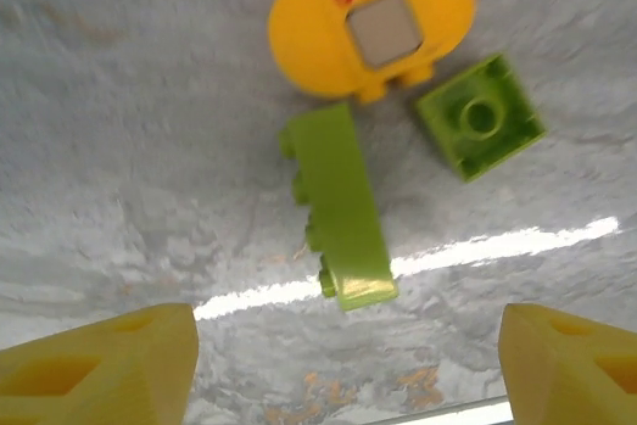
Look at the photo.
Distance from the small green square brick at pixel (479,116) to the long green brick at pixel (337,205)? Answer: 0.055 metres
Distance of the long green brick at pixel (337,205) from the lens? Answer: 0.147 metres
Grasp planning: width of the long green brick at pixel (337,205)? Answer: 0.020 metres
